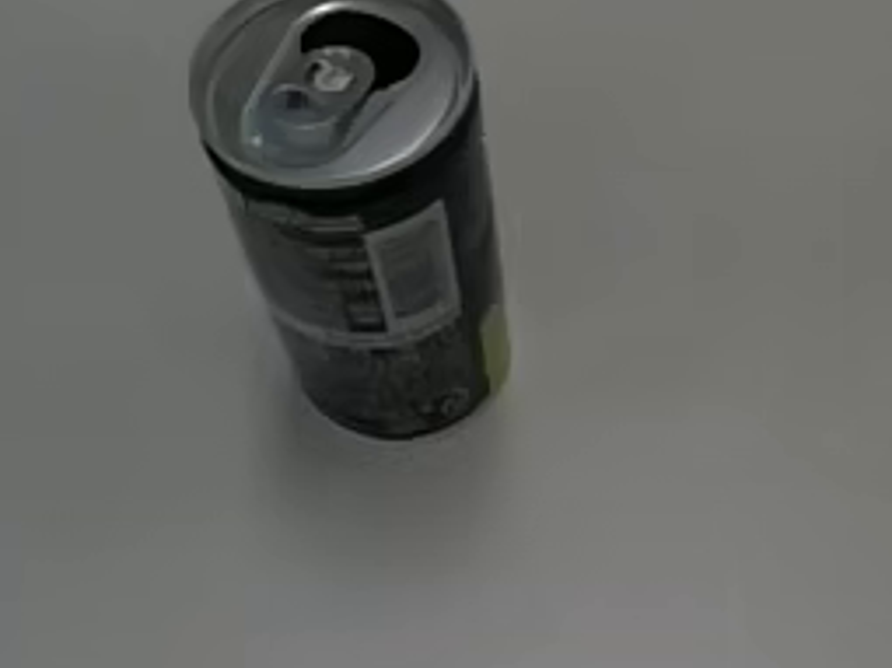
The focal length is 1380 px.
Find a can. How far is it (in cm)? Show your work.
Location: (358, 211)
Endpoints: (240, 241), (488, 166)
Apparent span = √((488 - 240)² + (241 - 166)²) = 259 px
Actual span ≈ 4.9 cm
Depth = focal length × actual span / apparent span = 1380 × 4.9 / 259 = 26.1 cm
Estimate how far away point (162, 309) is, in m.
0.334
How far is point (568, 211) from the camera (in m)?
0.351
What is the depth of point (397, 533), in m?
0.307
